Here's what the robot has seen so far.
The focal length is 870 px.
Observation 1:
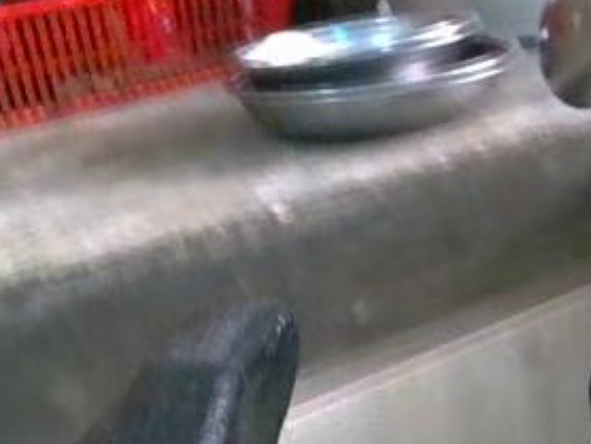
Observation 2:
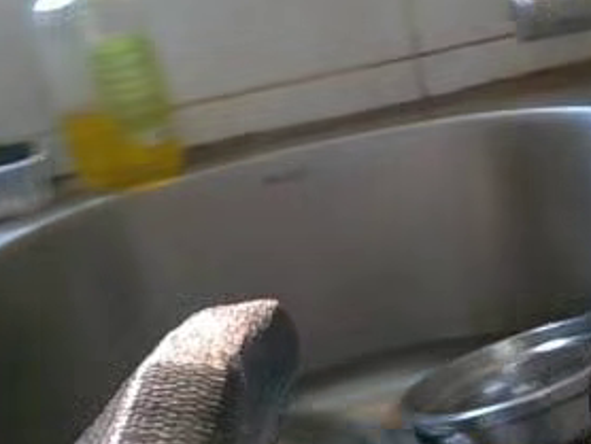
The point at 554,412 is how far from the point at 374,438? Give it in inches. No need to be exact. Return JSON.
{"answer_in": 5}
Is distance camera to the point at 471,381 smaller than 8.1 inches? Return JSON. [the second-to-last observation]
{"answer": false}
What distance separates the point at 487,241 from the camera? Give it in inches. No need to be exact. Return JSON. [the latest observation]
{"answer_in": 23}
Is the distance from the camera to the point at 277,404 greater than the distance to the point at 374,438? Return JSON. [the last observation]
{"answer": false}
